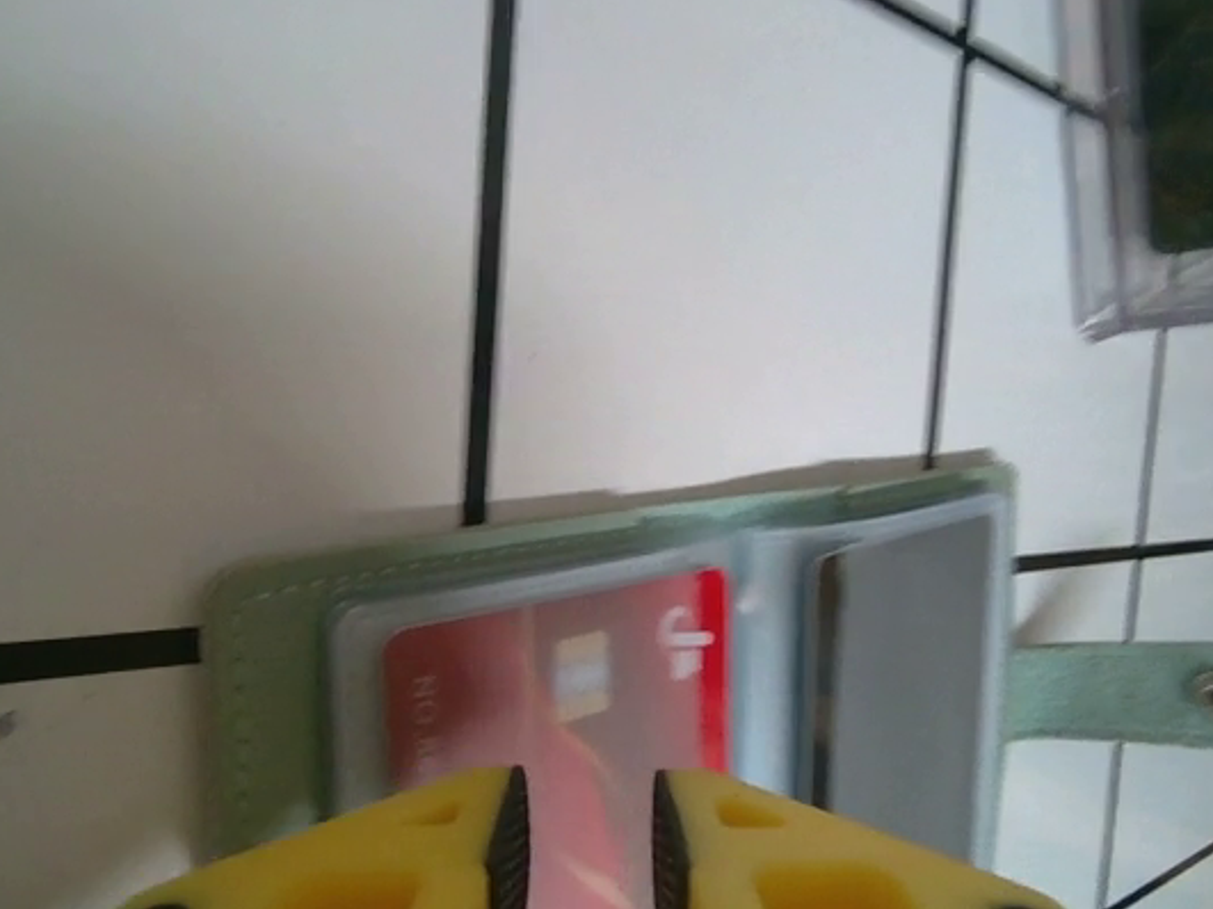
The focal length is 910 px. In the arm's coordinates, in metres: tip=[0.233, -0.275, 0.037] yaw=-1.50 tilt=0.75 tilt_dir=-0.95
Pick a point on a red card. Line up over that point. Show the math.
Red card: at (560, 658)
Spot straight below the gripper: (495, 754)
Gap right in the picture ≈ 0.010 m
Gap up in the picture ≈ 0.009 m
Picture right, in the arm's axes = (cos(yaw), sin(yaw)) = (cos(-1.50), sin(-1.50)) = (0.071, -0.997)
Picture up, in the arm's axes = (-sin(yaw), cos(yaw)) = (0.997, 0.071)
Move = gap right * picture right + gap up * picture up = 0.010 * (0.071, -0.997) + 0.009 * (0.997, 0.071) = (0.010, -0.009) m
Goal = tip + move = (0.233, -0.275) + (0.010, -0.009) = (0.243, -0.284) m
Distance to move = sqrt(0.010^2 + (-0.009)^2) = 0.013 m
Lined up to begin with (within 0.02 m)? 0.013 < 0.02, so yes
